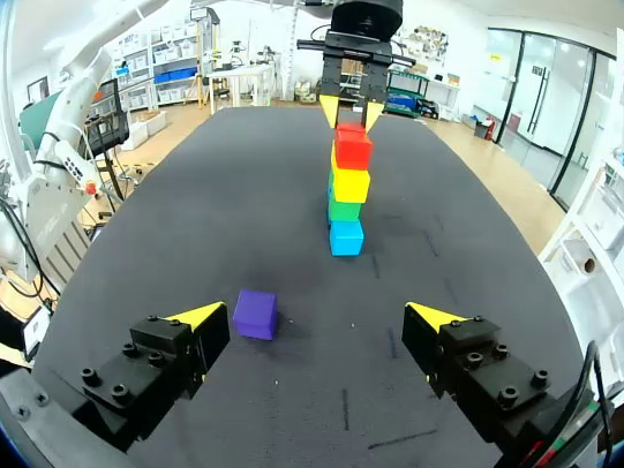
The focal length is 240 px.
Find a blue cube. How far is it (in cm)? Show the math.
Position in the image: (346, 234)
Endpoints: (347, 221), (347, 255)
Size in pixels = 255 - 221 = 34 px
True size ≈ 3.6 cm
Depth = focal length · true size / size in pixels = 240 · 3.6 / 34 = 25.4 cm
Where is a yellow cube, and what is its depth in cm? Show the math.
Position in the image: (352, 183)
Endpoints: (332, 173), (368, 173)
Size in pixels = 368 - 332 = 36 px
True size ≈ 3.5 cm
Depth = focal length · true size / size in pixels = 240 · 3.5 / 36 = 23.3 cm
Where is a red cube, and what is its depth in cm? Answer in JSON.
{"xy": [354, 148], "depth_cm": 22.1}
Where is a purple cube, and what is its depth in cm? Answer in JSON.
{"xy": [256, 316], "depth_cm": 17.2}
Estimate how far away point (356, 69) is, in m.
3.205
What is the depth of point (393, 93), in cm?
368.2
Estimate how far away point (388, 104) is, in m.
3.709
